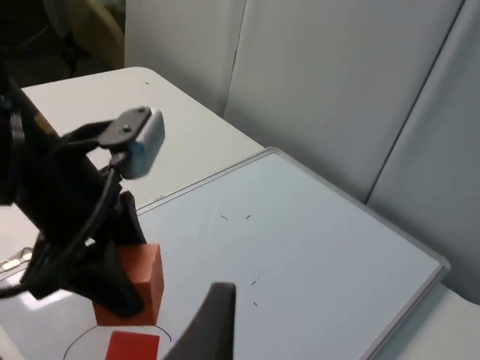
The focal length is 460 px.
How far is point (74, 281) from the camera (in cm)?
33.9
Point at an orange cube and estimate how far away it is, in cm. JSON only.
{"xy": [143, 288], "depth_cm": 37.3}
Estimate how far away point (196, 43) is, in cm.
105.9
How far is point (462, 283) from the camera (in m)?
0.780
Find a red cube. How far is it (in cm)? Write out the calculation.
Location: (131, 347)
Endpoints: (109, 345), (158, 345)
Apparent span = 158 - 109 = 49 px
Actual span ≈ 4.8 cm
Depth = focal length * actual span / apparent span = 460 * 4.8 / 49 = 45.1 cm
